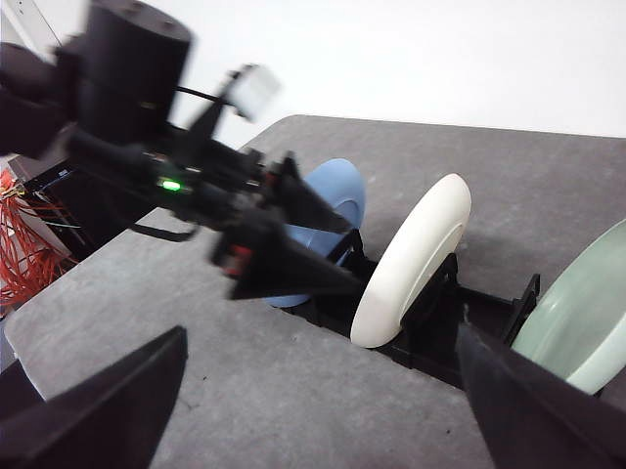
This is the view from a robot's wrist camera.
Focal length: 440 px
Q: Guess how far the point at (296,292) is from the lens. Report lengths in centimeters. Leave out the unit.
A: 32.5
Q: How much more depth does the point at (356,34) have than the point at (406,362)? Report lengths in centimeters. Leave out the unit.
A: 38.7
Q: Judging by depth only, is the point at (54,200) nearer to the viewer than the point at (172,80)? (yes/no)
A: No
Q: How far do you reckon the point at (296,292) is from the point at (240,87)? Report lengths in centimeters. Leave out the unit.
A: 15.2
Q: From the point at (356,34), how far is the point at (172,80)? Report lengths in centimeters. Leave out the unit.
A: 66.0
